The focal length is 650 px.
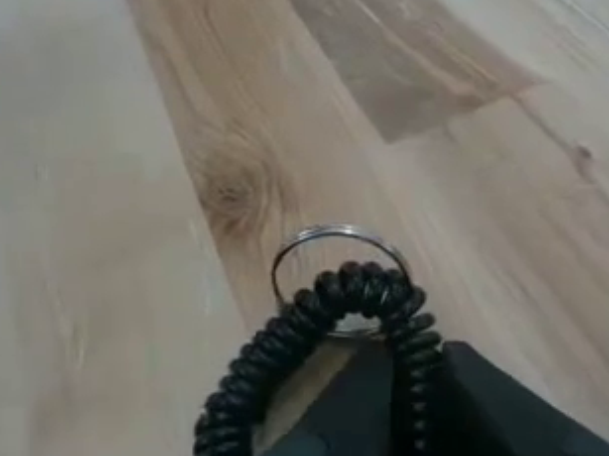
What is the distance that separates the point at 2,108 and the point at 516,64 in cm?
10.3

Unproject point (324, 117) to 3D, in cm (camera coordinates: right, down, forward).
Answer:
(0.4, -2.0, 12.0)

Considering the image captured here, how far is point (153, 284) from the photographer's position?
0.11 meters

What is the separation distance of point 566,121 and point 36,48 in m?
0.11

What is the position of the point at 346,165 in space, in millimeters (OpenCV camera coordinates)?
(7, -11, 112)

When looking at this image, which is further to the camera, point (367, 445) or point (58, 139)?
point (58, 139)

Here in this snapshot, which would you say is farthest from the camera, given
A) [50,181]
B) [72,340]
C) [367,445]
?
[50,181]

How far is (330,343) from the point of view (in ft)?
0.30

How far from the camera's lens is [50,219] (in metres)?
0.12

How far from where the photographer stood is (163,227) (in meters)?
0.11

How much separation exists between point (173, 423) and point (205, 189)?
1.72 inches

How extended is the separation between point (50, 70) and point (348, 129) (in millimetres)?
68

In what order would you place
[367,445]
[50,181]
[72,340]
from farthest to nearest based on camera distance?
[50,181] > [72,340] > [367,445]

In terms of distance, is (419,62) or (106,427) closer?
(106,427)

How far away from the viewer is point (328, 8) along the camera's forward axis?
13.7 centimetres

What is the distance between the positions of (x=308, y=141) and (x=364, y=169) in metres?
0.01

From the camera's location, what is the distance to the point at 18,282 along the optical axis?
111mm

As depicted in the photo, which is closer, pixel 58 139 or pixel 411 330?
pixel 411 330

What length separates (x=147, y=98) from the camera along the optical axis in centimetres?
13.1

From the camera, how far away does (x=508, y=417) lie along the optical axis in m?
0.07

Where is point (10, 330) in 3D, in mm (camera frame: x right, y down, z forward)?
(-47, 16, 106)

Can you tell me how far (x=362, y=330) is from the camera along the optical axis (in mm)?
92
